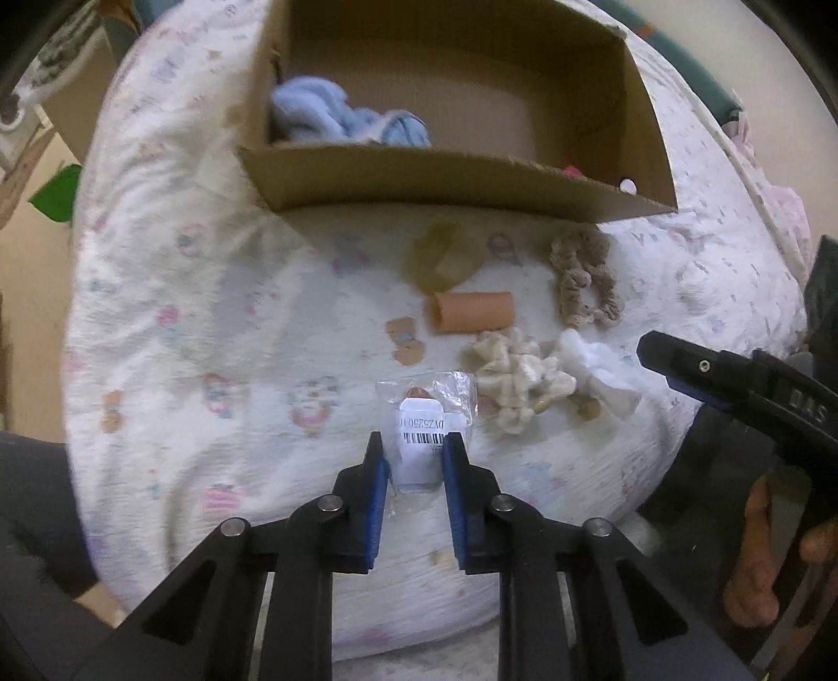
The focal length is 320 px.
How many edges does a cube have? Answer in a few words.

Twelve edges

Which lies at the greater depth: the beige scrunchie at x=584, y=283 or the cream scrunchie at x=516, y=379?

the beige scrunchie

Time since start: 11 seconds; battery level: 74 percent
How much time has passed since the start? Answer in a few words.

11 seconds

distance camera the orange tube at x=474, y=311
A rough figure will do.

approximately 188 millimetres

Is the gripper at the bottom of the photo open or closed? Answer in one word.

Open

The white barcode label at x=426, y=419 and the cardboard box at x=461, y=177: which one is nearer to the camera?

the white barcode label

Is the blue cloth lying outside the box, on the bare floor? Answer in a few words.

No, it's in the box.

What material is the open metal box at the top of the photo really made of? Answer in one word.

Cardboard

